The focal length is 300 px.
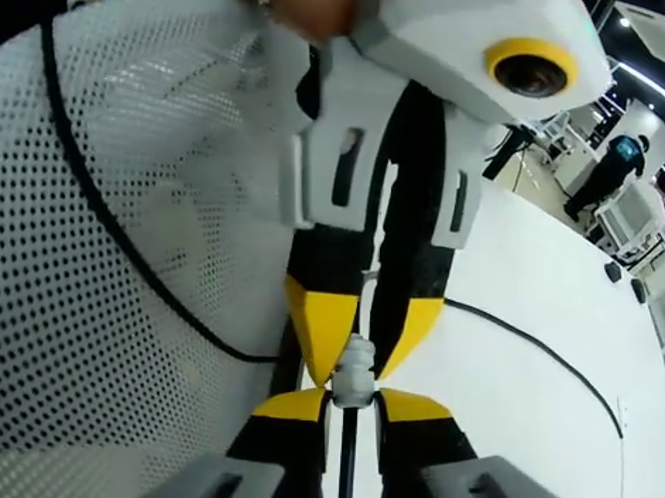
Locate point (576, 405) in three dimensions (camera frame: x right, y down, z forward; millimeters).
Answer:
(338, 219, 269)

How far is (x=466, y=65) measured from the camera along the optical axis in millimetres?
68

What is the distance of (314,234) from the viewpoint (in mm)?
92

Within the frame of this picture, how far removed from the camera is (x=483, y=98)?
0.084 meters

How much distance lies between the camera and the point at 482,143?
0.363 feet

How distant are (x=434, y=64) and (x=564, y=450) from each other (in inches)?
16.82

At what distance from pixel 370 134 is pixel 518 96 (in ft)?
0.172

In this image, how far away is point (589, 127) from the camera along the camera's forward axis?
11.334ft

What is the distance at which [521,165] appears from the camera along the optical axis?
2873 mm

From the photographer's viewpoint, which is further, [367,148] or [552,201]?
[552,201]

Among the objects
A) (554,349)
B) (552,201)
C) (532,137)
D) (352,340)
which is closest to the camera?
(352,340)

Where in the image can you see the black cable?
(346, 481)

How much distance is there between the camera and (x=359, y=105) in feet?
0.283

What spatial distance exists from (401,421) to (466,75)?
10.7 cm

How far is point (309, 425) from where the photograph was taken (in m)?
0.075

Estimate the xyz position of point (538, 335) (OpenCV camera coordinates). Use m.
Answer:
(0.279, 0.116, 0.323)

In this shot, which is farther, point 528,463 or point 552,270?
point 552,270

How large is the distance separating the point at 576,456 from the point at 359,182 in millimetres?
444
